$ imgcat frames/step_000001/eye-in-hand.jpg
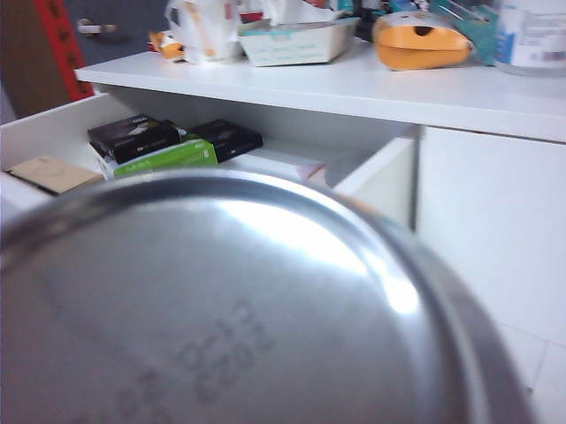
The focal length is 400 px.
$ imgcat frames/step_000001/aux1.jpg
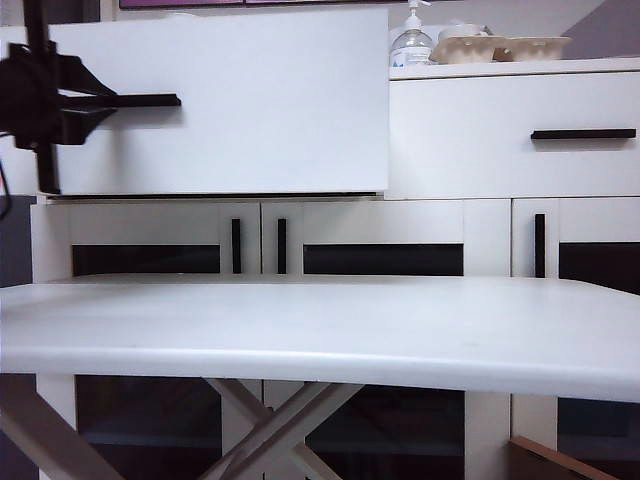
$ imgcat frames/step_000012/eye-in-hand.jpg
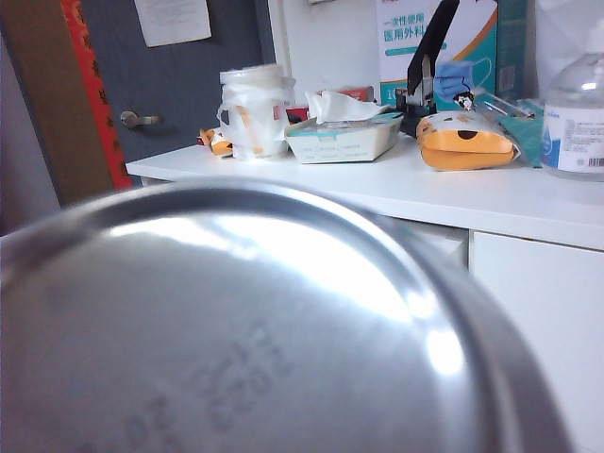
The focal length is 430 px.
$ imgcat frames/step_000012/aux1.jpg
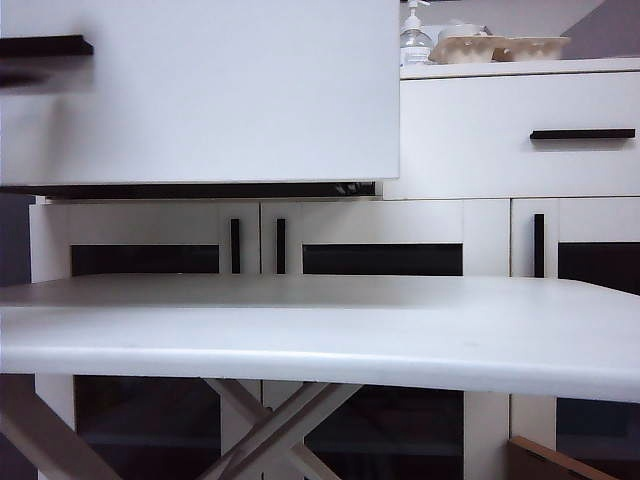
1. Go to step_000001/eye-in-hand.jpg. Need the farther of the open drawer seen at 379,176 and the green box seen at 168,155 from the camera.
The green box.
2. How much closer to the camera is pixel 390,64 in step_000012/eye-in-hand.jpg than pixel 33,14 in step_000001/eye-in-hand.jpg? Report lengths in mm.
652 mm.
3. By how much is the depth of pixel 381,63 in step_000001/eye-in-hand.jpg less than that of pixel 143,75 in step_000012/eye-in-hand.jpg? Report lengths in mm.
820 mm.
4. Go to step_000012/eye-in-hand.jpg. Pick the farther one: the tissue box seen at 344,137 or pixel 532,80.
Pixel 532,80.
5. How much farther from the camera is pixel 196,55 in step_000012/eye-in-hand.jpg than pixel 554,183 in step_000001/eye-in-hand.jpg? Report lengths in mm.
988 mm.
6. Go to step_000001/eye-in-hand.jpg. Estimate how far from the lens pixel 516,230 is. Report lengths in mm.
~337 mm.
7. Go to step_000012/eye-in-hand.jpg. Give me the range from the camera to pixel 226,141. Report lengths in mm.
~649 mm.
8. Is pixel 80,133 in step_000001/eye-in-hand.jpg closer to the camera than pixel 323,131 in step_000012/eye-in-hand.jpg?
No.
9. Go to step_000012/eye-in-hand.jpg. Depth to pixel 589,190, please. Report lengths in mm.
~364 mm.
